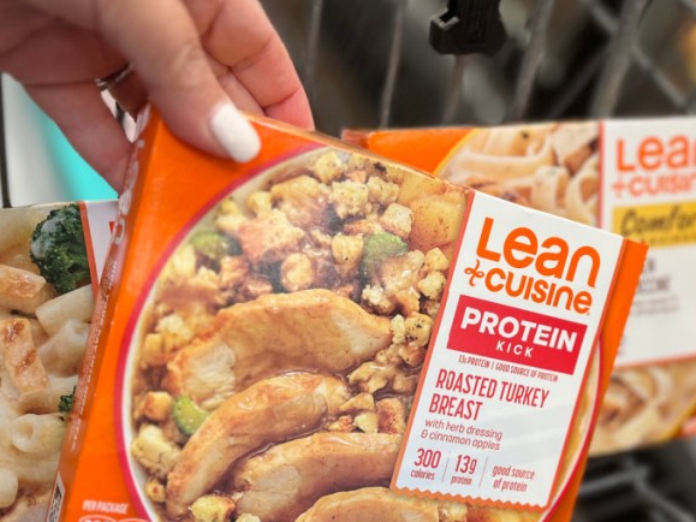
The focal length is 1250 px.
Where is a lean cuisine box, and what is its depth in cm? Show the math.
Pixel: (334, 377)
Opposite edges: (78, 407), (614, 353)
Apparent size = sqrt((614 - 78)^2 + (407 - 353)^2) = 539 px
Actual size: about 21.5 cm
Distance = focal length * actual size / apparent size = 1250 * 21.5 / 539 = 49.9 cm
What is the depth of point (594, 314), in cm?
52.7
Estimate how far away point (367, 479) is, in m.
0.511
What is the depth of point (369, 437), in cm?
50.8
